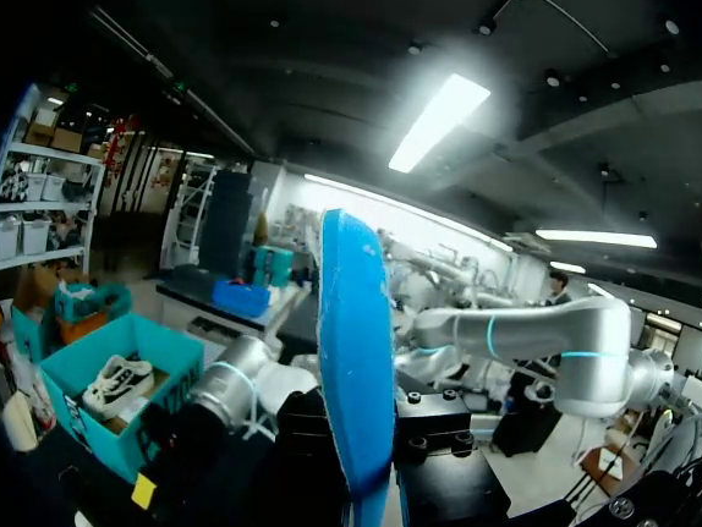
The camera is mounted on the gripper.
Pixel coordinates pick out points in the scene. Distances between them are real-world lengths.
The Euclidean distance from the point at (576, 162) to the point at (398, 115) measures 2.12 m.
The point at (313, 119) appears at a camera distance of 3.37 m.
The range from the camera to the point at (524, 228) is 4.05 m.
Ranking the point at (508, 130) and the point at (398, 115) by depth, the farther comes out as the point at (398, 115).
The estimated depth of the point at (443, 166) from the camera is 3.32 m.
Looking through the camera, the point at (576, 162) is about 1.79 m away.
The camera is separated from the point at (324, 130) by 3.64 m.
